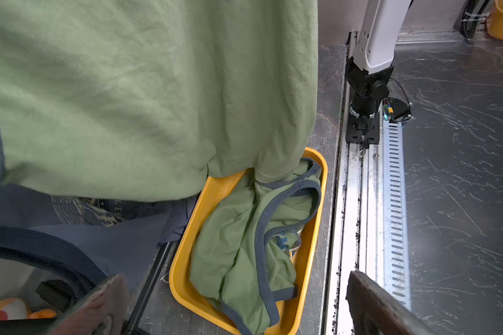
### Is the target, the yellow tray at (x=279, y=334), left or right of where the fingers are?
Right, as far as I can tell.

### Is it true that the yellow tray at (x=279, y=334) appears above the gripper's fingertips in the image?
No.

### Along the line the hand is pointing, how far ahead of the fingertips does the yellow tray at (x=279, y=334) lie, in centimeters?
14.5cm ahead.

